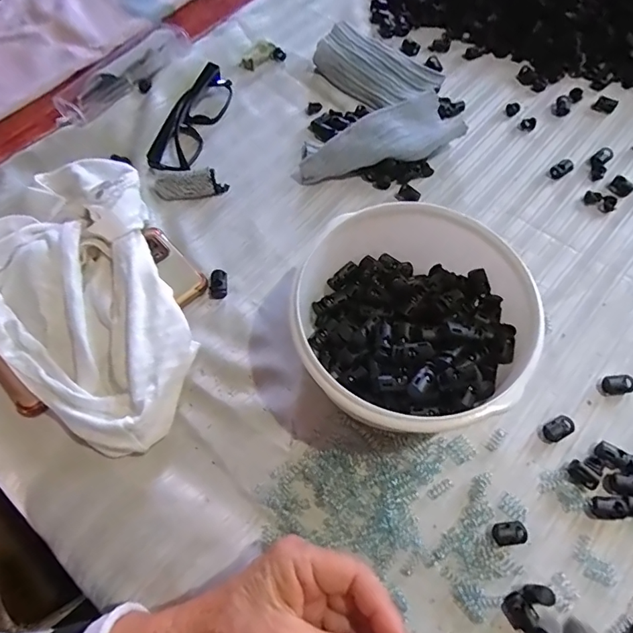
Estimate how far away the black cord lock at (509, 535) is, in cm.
30.8
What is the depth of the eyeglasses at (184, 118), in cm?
45.8
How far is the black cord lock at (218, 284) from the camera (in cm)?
38.6
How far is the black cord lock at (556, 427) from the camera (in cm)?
33.7
